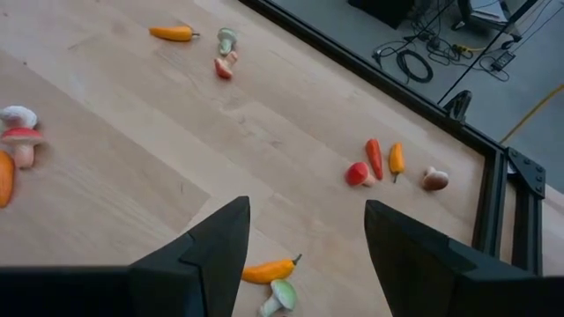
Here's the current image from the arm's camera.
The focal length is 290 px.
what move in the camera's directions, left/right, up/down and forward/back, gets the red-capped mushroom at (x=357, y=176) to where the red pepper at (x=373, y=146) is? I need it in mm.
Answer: 30 mm right, then 36 mm up, then 38 mm forward
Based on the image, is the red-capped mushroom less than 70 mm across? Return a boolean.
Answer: true
